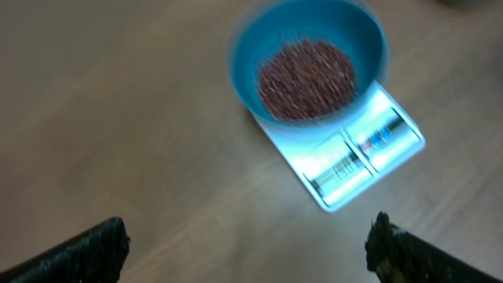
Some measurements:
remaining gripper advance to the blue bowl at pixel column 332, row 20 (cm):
27.6
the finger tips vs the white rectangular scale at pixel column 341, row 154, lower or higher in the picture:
lower
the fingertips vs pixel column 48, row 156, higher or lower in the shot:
lower
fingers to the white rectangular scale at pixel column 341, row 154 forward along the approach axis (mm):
212
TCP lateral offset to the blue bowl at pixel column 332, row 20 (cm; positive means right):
+9.9
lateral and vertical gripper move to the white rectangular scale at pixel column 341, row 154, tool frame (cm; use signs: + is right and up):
+11.3, -8.4
